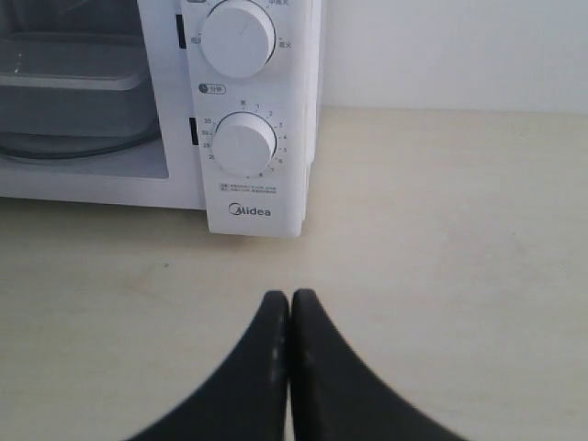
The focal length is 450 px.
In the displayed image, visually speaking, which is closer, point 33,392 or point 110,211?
point 33,392

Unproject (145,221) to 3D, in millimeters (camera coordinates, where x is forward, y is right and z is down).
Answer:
(451, -146, 20)

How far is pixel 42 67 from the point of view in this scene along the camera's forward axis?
1.508 ft

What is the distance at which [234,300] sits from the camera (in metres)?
0.37

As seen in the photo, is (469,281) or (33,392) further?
(469,281)

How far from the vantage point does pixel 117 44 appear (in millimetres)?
529

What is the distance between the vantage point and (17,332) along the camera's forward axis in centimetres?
34.2

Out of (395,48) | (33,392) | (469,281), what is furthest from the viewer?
(395,48)

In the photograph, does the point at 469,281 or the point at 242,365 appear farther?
the point at 469,281

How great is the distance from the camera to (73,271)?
39.4cm

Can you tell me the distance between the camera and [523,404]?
0.972 feet

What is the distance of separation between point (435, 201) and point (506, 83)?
0.27 m

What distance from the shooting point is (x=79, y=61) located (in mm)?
478

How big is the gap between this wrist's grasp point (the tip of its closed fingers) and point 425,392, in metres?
0.22

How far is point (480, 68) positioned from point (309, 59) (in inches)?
15.98

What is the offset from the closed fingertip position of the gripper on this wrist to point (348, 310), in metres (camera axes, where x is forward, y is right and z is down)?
(0.239, 0.045, 0.055)

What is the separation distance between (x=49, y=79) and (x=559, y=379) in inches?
19.43

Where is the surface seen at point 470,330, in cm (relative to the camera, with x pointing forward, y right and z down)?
(34.5, 13.5, 9.7)

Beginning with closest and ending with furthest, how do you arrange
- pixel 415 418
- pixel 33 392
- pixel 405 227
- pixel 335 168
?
pixel 415 418
pixel 33 392
pixel 405 227
pixel 335 168

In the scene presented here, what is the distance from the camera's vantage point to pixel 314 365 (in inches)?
3.20

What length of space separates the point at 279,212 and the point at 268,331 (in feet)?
0.95

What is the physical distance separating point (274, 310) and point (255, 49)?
0.22m

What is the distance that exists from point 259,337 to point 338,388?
2.2cm

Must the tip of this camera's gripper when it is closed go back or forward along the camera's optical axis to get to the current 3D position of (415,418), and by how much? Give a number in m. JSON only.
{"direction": "back", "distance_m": 0.055}

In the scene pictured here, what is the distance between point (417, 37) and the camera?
607mm

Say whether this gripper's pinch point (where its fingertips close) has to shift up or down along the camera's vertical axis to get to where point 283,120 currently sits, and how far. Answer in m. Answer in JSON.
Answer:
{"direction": "up", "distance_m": 0.091}

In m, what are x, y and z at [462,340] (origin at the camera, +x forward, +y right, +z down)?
(0.337, 0.126, 0.102)
